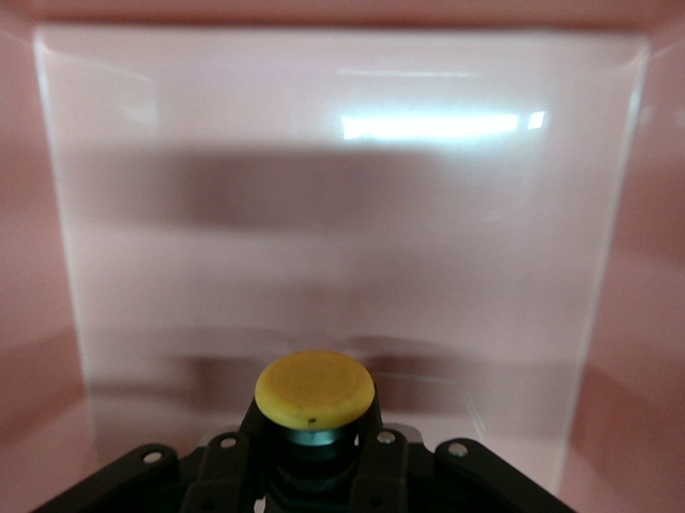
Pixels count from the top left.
Query: Is point [392, 338] less than 5 in out from the lens? Answer yes or no.
Result: no
Query: Is point [415, 239] less than 8 in out from the lens? Answer yes or no.
Result: yes
Query: Is point [432, 226] less than 3 in out from the lens? Answer yes or no.
Result: no
Query: Is point [231, 93] less than 10 in out from the lens? Answer yes or no.
Result: yes
Query: Is point [444, 249] less than 3 in out from the lens? Answer yes or no.
Result: no
Query: Is point [117, 142] less than 3.5 in out from the lens? Answer yes or no.
Result: no
Query: depth of point [670, 270]
Use inches.
Result: about 5.2 in
